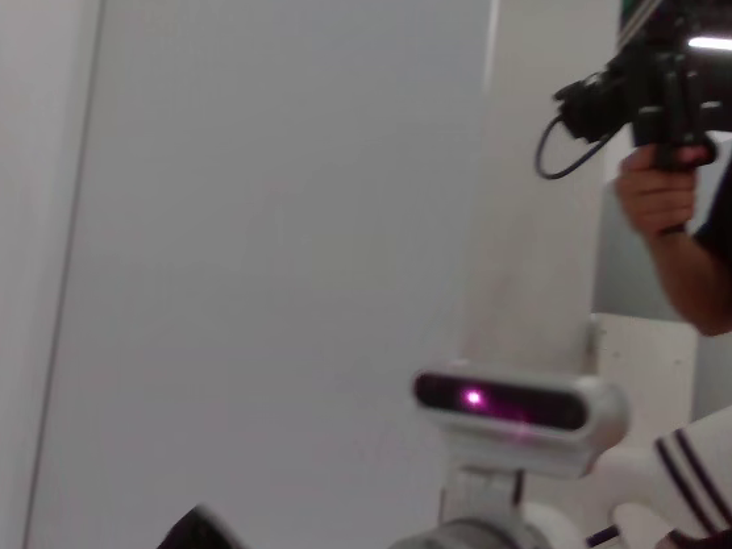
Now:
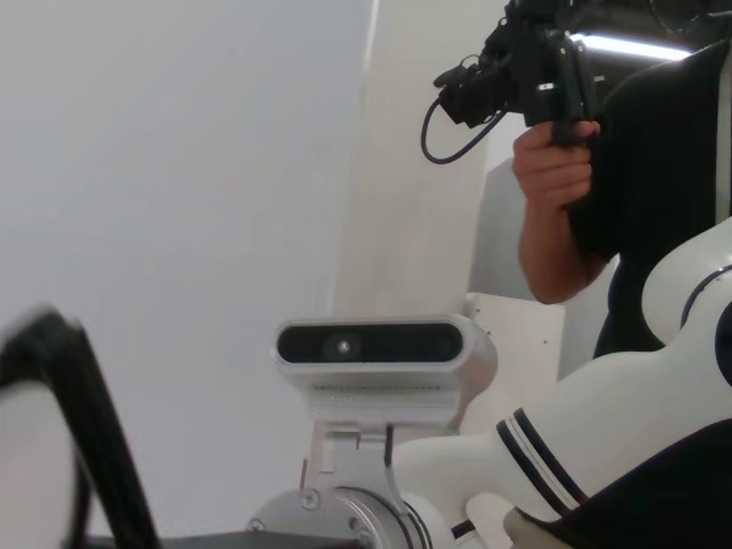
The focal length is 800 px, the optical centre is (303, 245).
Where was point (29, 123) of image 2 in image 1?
[173, 174]
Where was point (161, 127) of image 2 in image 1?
[291, 171]
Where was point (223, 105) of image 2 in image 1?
[348, 149]
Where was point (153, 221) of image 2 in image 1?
[287, 260]
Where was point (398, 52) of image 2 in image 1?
[508, 74]
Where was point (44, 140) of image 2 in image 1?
[186, 189]
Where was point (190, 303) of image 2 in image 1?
[324, 336]
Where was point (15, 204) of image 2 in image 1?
[163, 249]
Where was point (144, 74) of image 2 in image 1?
[274, 124]
